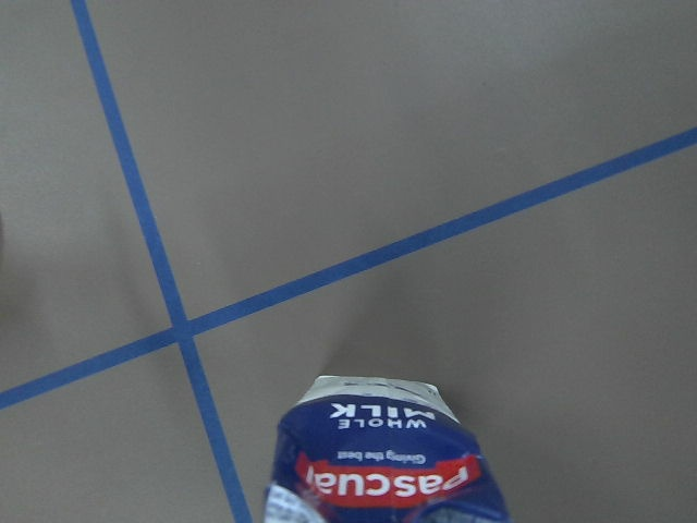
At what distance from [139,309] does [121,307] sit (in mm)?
12

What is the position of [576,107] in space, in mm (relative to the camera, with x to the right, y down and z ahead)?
(146, -101, 325)

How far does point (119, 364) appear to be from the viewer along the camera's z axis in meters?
0.319

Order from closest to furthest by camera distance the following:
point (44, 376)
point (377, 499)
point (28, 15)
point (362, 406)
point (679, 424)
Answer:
point (377, 499) < point (362, 406) < point (679, 424) < point (44, 376) < point (28, 15)

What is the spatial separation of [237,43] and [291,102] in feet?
0.187

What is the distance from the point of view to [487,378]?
0.307 m

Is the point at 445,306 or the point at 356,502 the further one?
the point at 445,306

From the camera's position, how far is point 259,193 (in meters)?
0.328

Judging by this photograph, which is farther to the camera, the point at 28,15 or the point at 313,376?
the point at 28,15

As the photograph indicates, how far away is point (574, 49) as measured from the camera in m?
0.329

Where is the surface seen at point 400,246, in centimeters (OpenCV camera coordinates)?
(3.2, -1.1, 31.9)

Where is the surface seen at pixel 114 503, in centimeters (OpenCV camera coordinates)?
(-14.3, 14.6, 30.9)

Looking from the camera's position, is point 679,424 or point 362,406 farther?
point 679,424

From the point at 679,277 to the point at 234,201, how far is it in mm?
280

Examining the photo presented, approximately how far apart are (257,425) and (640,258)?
257 millimetres

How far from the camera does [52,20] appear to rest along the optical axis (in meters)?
0.351

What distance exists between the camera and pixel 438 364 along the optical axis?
310mm

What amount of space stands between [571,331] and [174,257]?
0.252 meters

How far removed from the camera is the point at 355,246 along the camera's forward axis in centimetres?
32.1

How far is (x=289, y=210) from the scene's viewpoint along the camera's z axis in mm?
326

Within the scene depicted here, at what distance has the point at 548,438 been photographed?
0.988 feet

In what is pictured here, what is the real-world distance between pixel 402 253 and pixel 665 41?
22.1cm

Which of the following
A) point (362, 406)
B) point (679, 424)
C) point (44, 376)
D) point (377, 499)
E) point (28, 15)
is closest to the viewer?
point (377, 499)
